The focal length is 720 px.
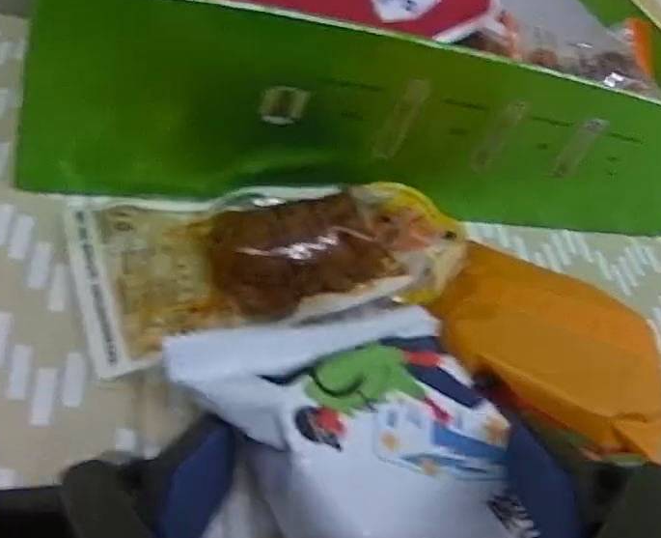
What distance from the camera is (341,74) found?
7.66 inches

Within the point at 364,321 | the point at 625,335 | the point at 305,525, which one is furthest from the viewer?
the point at 625,335

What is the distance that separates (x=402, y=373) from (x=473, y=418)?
0.019m

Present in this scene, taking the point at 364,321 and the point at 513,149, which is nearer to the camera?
the point at 364,321

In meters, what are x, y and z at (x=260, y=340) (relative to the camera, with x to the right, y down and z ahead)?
(-0.016, 0.016, 0.160)

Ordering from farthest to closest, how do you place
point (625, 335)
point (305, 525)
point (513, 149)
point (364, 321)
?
point (513, 149) > point (625, 335) > point (364, 321) > point (305, 525)

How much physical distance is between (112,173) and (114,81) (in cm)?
3.2

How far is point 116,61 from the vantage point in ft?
0.565

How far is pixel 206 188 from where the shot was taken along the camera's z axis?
0.709 feet

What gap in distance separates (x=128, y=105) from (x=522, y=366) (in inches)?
5.02

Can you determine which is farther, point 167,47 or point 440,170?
point 440,170

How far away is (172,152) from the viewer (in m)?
0.202

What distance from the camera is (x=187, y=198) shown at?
218 mm

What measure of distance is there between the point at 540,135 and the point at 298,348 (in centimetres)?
12.4

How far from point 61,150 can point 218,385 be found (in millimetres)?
88

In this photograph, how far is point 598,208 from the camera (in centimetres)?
27.7

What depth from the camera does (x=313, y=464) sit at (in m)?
0.141

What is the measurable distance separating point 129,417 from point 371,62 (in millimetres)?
113

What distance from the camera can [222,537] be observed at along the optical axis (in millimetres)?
152

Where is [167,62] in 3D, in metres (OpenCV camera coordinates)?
(-0.043, -0.053, 0.177)

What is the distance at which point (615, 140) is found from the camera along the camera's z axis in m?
0.245

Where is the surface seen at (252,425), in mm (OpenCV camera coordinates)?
(-16, 33, 147)
